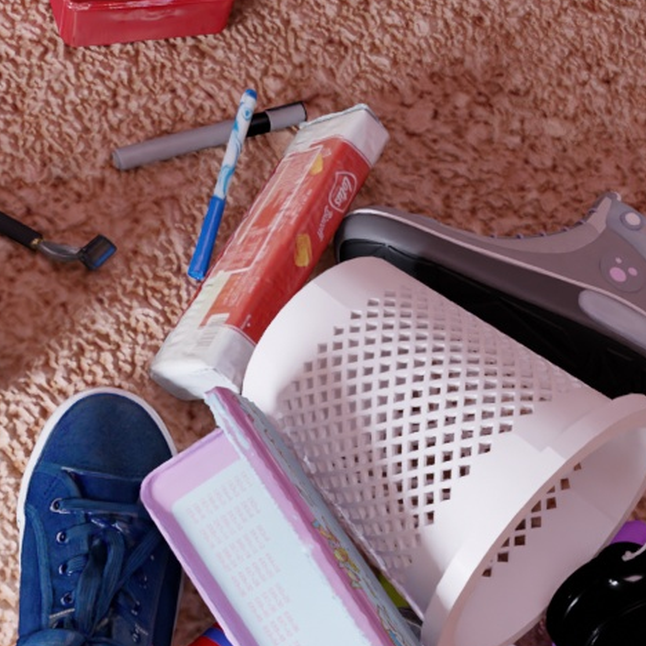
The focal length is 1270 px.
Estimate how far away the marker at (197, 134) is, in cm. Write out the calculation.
Edge pixels: (112, 161), (306, 111)
Actual size across the line of sight ≈ 13.9 cm
Size in pixels = √((306 − 112)² + (161 − 111)²) = 200 px
Depth = focal length × actual size ÷ size in pixels = 1270 × 13.9 ÷ 200 = 88.3 cm
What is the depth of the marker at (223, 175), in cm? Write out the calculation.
Edge pixels: (253, 89), (193, 280)
Actual size across the line of sight ≈ 13.7 cm
Size in pixels = √((253 − 193)² + (280 − 89)²) = 200 px
Depth = focal length × actual size ÷ size in pixels = 1270 × 13.7 ÷ 200 = 87.0 cm
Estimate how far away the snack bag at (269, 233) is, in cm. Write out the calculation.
Edge pixels: (363, 103), (178, 397)
Actual size across the line of sight ≈ 23.0 cm
Size in pixels = √((363 − 178)² + (397 − 103)²) = 347 px
Depth = focal length × actual size ÷ size in pixels = 1270 × 23.0 ÷ 347 = 84.2 cm
